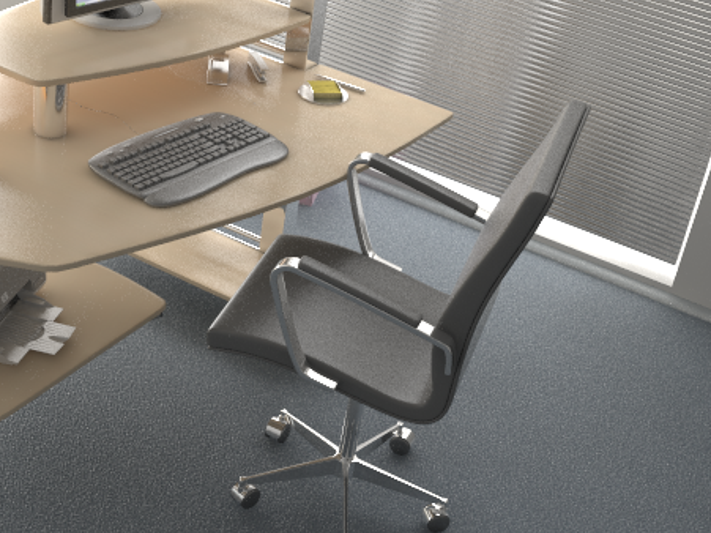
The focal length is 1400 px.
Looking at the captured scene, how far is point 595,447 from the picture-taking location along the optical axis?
3.77 m

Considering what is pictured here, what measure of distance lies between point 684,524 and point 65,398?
161cm

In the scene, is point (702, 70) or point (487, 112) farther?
point (487, 112)

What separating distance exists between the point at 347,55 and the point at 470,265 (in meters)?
2.11

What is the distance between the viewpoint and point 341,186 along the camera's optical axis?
484 centimetres

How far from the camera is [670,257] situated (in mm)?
4506

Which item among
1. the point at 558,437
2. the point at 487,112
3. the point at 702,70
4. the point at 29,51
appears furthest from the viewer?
the point at 487,112

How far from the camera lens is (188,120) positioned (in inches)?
133

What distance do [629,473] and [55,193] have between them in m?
1.68

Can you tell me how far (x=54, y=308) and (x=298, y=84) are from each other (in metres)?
0.88

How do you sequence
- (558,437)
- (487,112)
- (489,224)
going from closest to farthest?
(489,224), (558,437), (487,112)

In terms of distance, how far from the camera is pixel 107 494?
3.31 m

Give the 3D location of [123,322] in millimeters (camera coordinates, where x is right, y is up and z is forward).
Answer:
(-577, -139, 3447)

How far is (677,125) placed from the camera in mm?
4327

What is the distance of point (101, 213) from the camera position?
2.99 m

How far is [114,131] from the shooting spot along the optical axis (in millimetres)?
3328

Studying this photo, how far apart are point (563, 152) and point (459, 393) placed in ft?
3.98

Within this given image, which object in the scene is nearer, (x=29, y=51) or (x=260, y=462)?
(x=29, y=51)

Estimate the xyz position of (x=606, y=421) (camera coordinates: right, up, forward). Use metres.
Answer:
(0.68, -0.43, 3.88)

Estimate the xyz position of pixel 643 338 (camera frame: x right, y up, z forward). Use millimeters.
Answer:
(864, -218, 4279)

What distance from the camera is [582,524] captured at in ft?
11.4

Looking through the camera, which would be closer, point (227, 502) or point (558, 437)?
point (227, 502)

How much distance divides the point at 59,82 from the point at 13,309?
60cm
